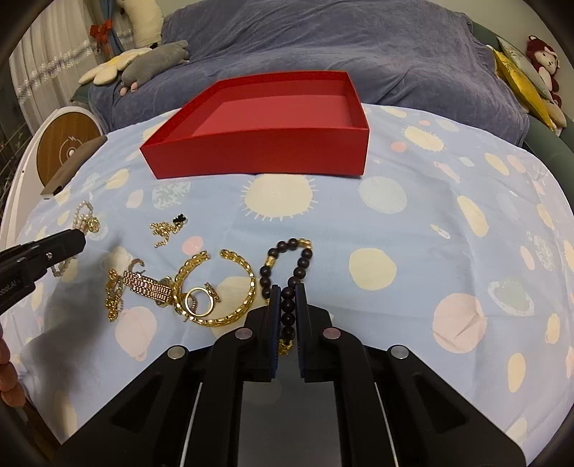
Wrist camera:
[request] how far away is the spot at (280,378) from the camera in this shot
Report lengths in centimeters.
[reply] about 10.7 cm
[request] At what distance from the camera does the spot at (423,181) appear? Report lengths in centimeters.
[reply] about 19.3 cm
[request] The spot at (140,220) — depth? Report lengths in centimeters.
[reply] about 19.2 cm
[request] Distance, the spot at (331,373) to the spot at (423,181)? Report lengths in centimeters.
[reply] about 20.6 cm
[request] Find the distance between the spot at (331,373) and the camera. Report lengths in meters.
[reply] about 0.065 m
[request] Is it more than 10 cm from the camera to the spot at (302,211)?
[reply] yes
